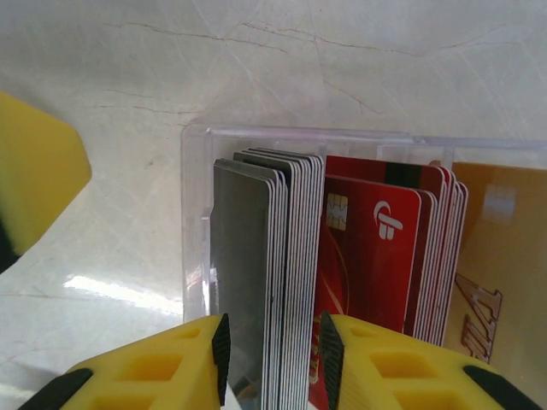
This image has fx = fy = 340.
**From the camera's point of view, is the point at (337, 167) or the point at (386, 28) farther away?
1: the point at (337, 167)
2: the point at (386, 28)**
2

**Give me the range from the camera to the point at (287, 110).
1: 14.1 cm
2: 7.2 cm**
1

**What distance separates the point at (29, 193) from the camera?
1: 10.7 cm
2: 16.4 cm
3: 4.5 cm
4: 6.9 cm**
4

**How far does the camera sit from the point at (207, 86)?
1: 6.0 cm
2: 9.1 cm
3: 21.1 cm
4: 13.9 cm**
4

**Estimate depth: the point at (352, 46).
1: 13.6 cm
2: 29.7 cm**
1

